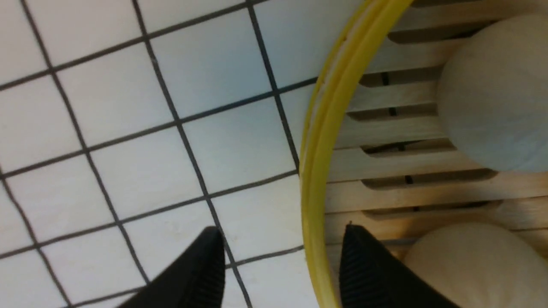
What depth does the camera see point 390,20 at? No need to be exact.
about 11 cm
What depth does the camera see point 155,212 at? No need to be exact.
about 18 cm
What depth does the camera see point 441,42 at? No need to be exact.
about 15 cm
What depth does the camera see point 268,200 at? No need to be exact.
about 18 cm
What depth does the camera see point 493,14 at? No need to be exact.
about 15 cm
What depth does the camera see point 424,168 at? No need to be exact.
about 17 cm
